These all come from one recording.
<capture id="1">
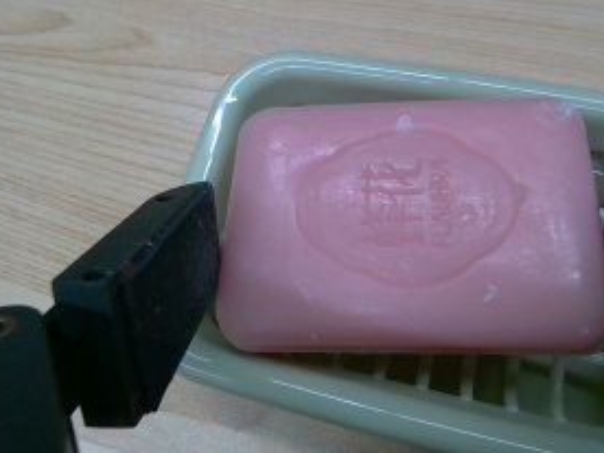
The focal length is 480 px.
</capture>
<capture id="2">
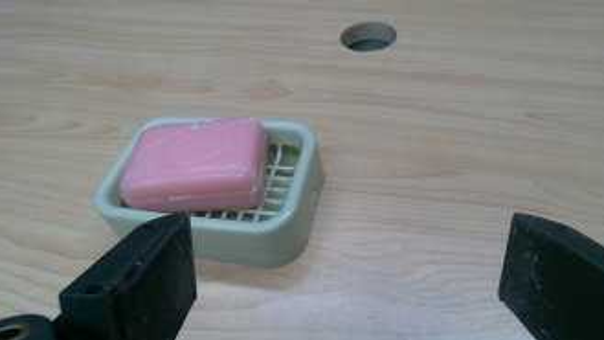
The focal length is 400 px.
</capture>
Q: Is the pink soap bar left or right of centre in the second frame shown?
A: Left
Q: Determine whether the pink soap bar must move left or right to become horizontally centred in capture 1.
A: Left
